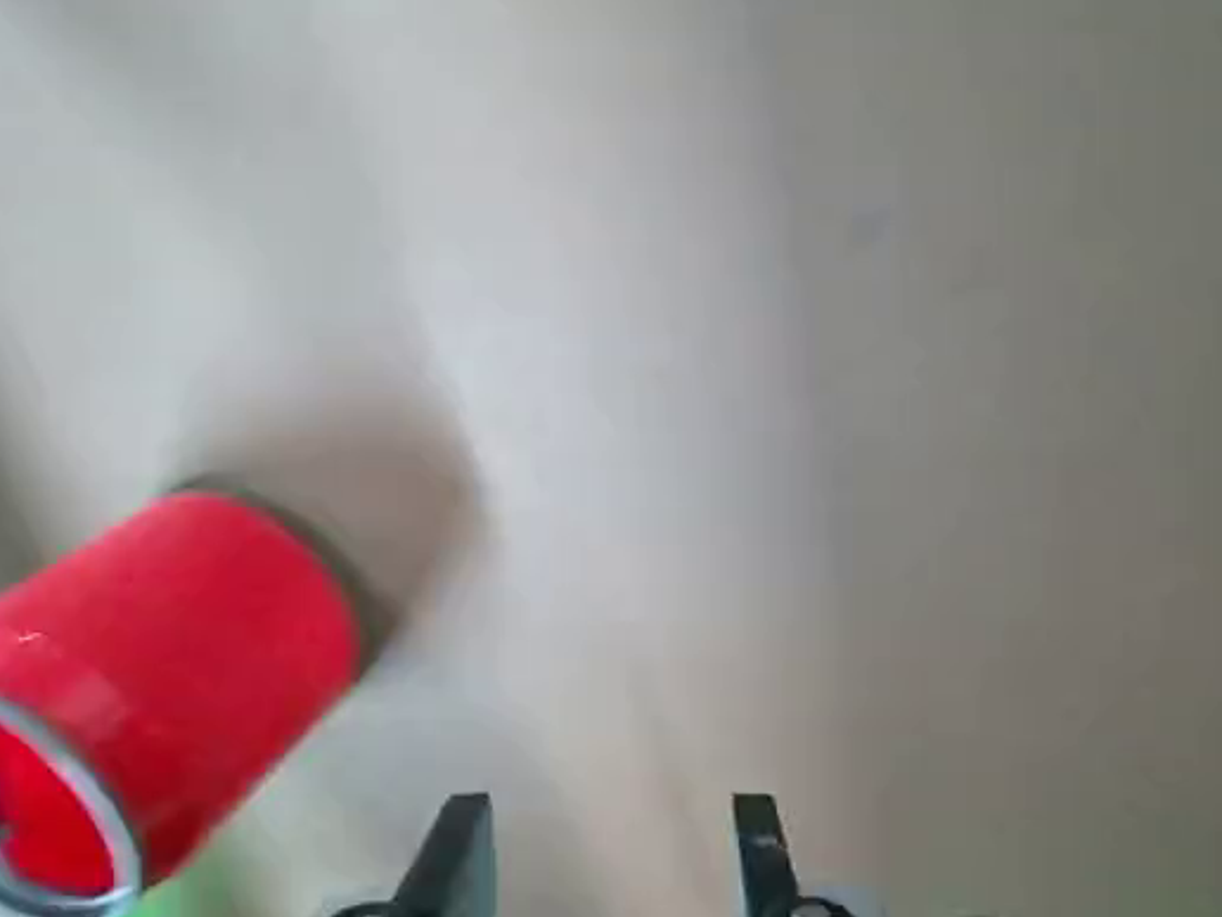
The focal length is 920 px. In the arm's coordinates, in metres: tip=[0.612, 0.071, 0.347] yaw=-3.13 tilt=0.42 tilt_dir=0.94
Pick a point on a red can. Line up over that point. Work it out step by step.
Red can: pixel (124, 695)
Spot straight below the gripper: (828, 330)
Offset right in the image ≈ -0.320 m
Offset up in the image ≈ -0.159 m
Image right, in the arm's axes = (cos(yaw), sin(yaw)) = (cos(-3.13), sin(-3.13)) = (-1.000, -0.012)
Image up, in the arm's axes = (-sin(yaw), cos(yaw)) = (0.012, -1.000)
Move = offset right × image right + offset up × image up = -0.320 × (-1.000, -0.012) + (-0.159) × (0.012, -1.000) = (0.318, 0.163) m
Target = tip + move = (0.612, 0.071) + (0.318, 0.163) = (0.930, 0.234) m
Distance to move = √(0.318² + 0.163²) = 0.357 m
Lined up already (within 0.02 m)? 0.357 ≥ 0.02, so no
